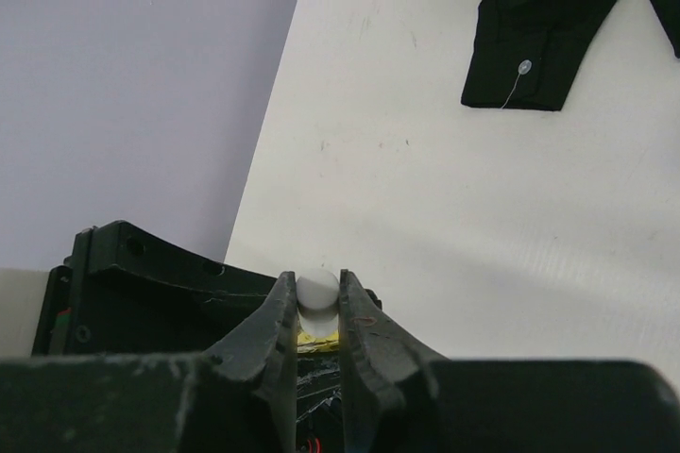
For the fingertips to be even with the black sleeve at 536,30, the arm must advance 25.6 cm.
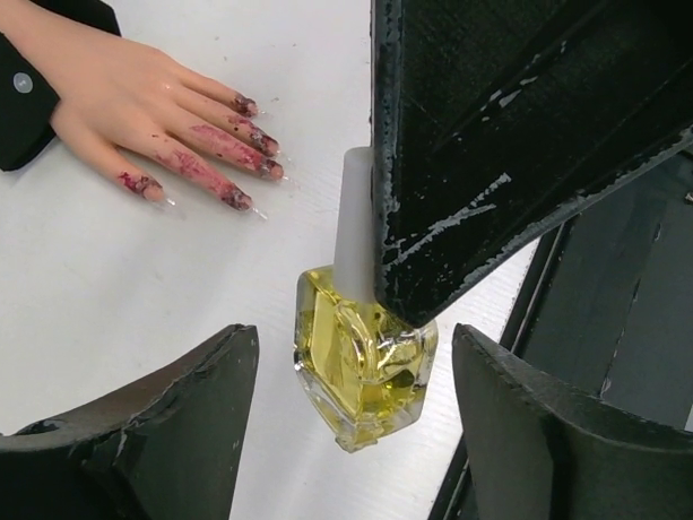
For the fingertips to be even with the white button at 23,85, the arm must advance 19.6 cm.
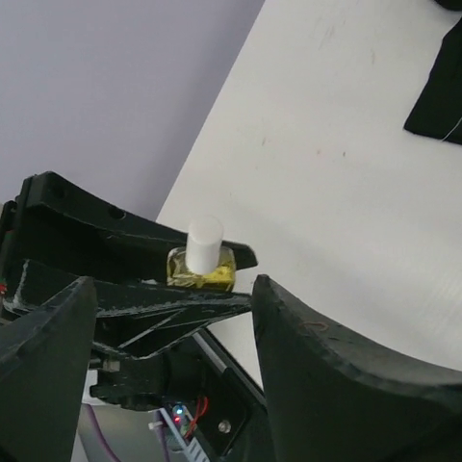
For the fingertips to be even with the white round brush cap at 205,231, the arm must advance 3.8 cm.
